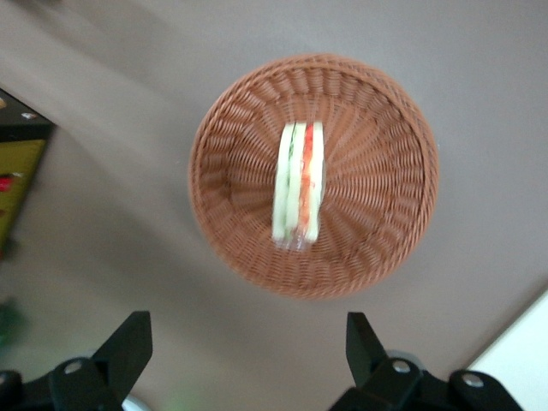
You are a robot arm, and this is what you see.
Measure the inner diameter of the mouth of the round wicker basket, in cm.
27.6

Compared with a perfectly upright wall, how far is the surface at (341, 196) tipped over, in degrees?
88

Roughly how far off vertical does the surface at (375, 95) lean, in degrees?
25

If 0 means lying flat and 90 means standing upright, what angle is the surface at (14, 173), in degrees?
87

